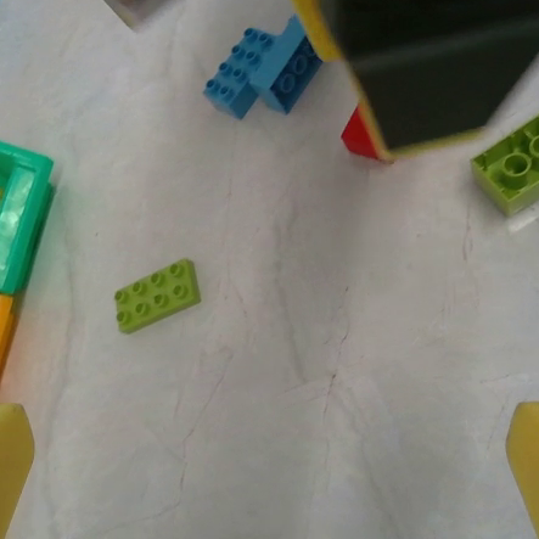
If pixels are streamed from the bottom row upward, does the blue brick seen at (290, 65) arrive after the lime green brick seen at (168, 290)?
(1) no
(2) yes
(2) yes

Placing cropped thumbnails of the blue brick seen at (290, 65) and the lime green brick seen at (168, 290) side by side in their original left-to-right order, which would be at the right end, the lime green brick seen at (168, 290) or the blue brick seen at (290, 65)?
(1) the lime green brick
(2) the blue brick
(2) the blue brick

Scanning the image from right to left, is the blue brick seen at (290, 65) passed before the lime green brick seen at (168, 290)?
(1) yes
(2) no
(1) yes

